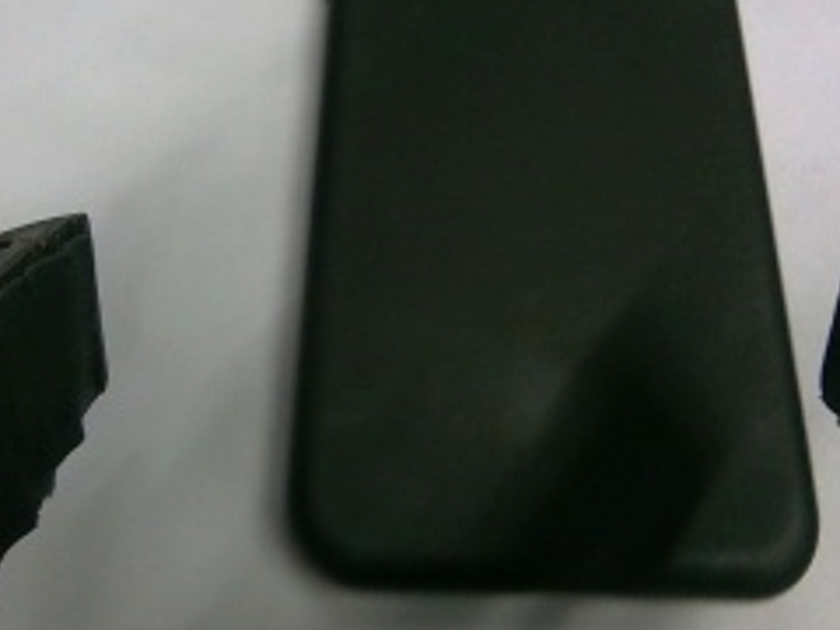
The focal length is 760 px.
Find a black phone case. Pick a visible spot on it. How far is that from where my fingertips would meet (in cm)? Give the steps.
Where the fingertips would meet: at (456, 271), depth ≈ 11.4 cm
Black phone case: at (547, 432), depth ≈ 11.1 cm
Ahead = object depth − fingertip depth = 11.1 − 11.4 = -0.3 cm
Right of the fingertips ≈ 1.3 cm
Down from the fingertips ≈ 2.3 cm
Distance = √(ahead² + right² + down²) = √((-0.3)² + 1.3² + 2.3²) = 2.7 cm
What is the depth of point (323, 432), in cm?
10.9
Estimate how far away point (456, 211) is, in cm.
12.3
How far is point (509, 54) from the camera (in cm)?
13.5
